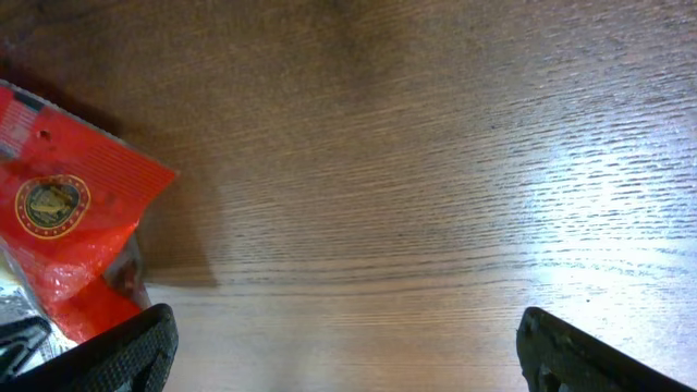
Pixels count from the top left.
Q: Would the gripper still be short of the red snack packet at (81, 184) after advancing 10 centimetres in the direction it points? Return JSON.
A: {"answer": false}
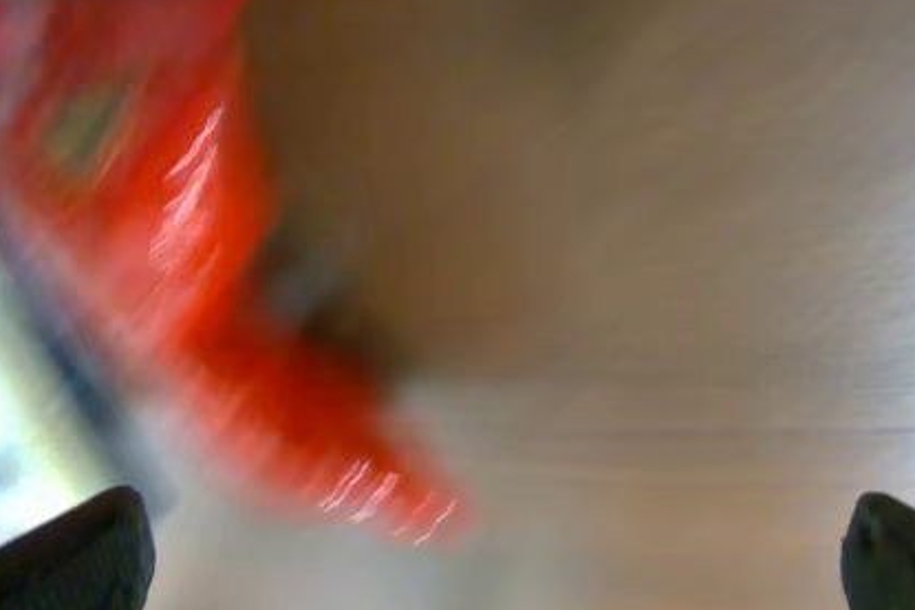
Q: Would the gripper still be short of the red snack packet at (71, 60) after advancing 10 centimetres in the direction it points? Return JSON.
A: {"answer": false}
